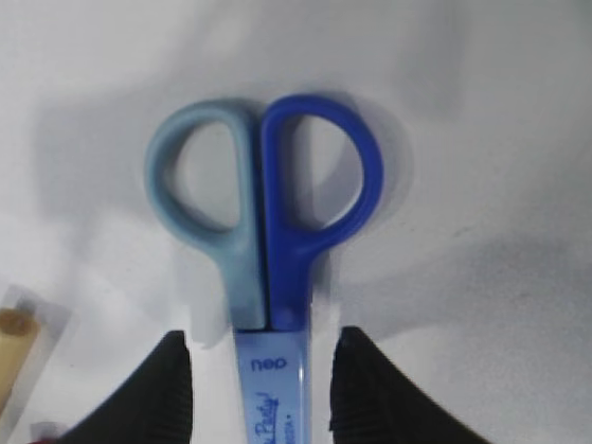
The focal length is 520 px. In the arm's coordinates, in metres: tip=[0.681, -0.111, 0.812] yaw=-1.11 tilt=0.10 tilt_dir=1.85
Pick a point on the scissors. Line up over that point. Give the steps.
Scissors: at (267, 244)
Spot straight below the gripper: (259, 334)
Error right in the image ~ 0.001 m
Error up in the image ~ 0.023 m
Image right, in the arm's axes = (cos(yaw), sin(yaw)) = (cos(-1.11), sin(-1.11)) = (0.445, -0.896)
Image up, in the arm's axes = (-sin(yaw), cos(yaw)) = (0.896, 0.445)
Move = error right * image right + error up * image up = 0.001 * (0.445, -0.896) + 0.023 * (0.896, 0.445) = (0.021, 0.009) m
Goal = tip + move = (0.681, -0.111) + (0.021, 0.009) = (0.702, -0.102) m
Distance to move = sqrt(0.021**2 + 0.009**2) = 0.023 m
Lined up already (within 0.02 m)? 0.023 >= 0.02, so no
